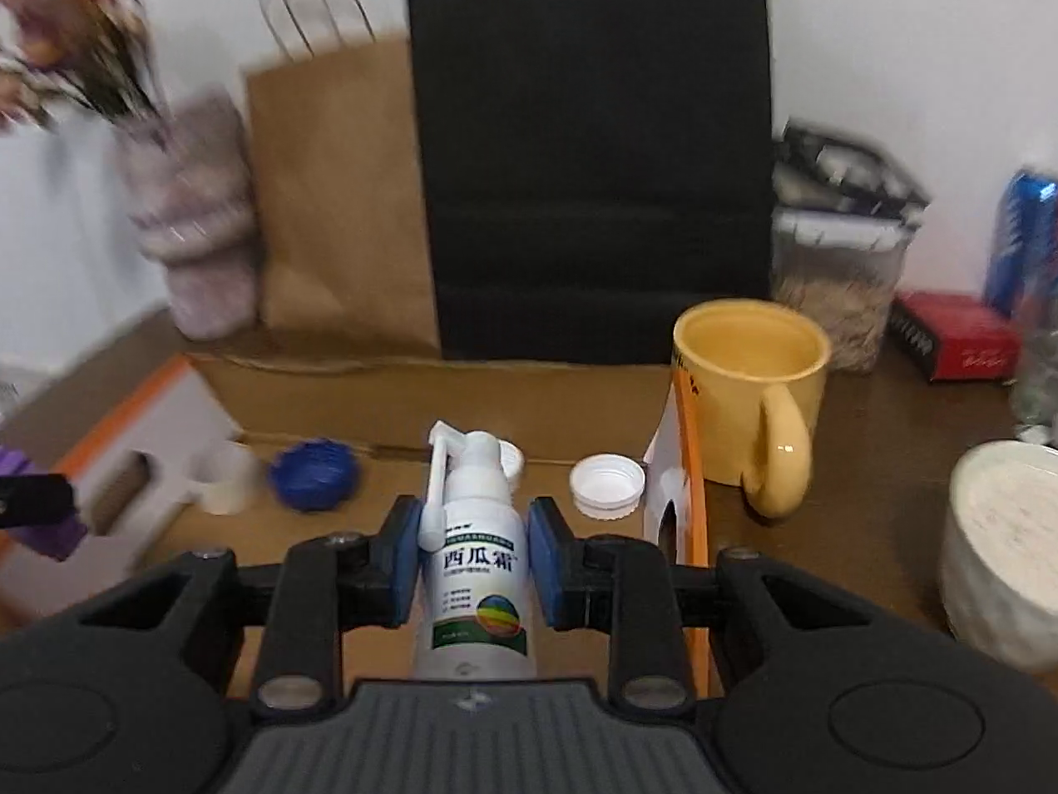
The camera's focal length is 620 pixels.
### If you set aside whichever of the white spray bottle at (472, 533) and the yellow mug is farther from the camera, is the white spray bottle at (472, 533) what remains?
Yes.

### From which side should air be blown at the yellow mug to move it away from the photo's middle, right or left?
Left.

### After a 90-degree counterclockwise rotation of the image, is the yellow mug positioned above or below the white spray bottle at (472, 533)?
Above.

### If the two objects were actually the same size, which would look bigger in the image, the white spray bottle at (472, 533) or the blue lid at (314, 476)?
The white spray bottle.

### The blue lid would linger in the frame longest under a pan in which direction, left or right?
Left.

